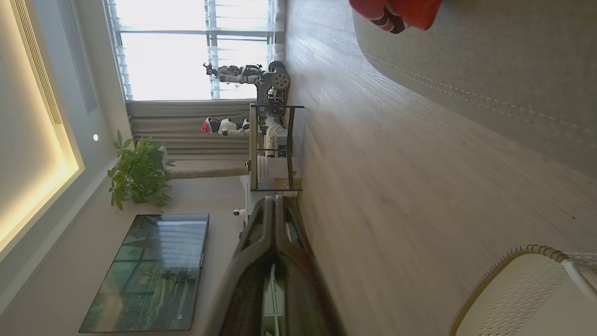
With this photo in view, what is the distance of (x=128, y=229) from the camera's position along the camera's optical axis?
2732 millimetres

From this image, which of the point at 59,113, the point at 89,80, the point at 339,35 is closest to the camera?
the point at 339,35

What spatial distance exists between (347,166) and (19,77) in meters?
3.338

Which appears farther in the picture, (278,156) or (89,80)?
(89,80)

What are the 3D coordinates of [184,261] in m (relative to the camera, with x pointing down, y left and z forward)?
(0.782, 0.951, 2.373)

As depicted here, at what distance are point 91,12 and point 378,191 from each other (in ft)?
13.281

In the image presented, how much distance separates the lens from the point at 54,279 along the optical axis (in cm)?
226.9

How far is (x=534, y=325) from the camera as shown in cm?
43.2

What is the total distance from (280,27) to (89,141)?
2.791 metres

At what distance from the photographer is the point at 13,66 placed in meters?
2.512

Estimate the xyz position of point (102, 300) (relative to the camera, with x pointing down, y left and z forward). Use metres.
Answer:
(0.995, 1.465, 2.056)

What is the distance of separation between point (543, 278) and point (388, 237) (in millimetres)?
701

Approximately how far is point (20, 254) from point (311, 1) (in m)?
3.241

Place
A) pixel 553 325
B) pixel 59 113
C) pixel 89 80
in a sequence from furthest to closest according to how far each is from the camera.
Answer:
pixel 89 80
pixel 59 113
pixel 553 325

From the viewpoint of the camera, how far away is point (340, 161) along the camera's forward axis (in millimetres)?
1575

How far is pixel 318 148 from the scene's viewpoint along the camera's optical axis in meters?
2.050

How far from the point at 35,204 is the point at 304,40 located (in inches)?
121.37

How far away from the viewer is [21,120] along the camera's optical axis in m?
2.579

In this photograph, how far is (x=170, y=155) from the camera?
154.76 inches

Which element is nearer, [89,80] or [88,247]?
[88,247]

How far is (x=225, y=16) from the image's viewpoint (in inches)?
136.12

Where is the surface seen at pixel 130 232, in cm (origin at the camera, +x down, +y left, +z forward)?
(61.5, 160.2, 264.7)

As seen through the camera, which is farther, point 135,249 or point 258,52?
point 258,52
